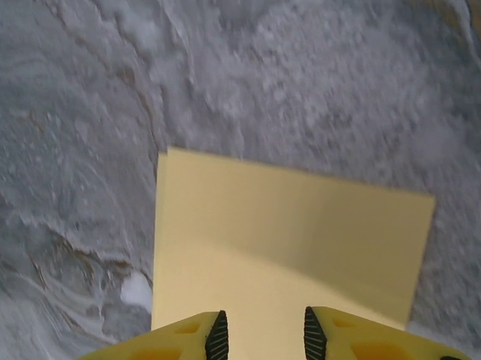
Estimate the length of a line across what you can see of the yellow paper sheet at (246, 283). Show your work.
Physical size ~ 9.6 cm
Edges: (155, 266), (408, 313)
Apparent size = sqrt((408 - 155)**2 + (313 - 266)**2) = 257 px
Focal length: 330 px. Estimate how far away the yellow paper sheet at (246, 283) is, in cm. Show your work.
Distance = focal length * physical size / apparent size = 330 * 9.6 / 257 = 12.3 cm
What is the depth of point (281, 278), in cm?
11.5
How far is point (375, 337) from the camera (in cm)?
7.2
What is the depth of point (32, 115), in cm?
15.6
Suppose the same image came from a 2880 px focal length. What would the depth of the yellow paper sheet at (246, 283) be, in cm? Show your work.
Distance = focal length * physical size / apparent size = 2880 * 9.6 / 257 = 107.6 cm
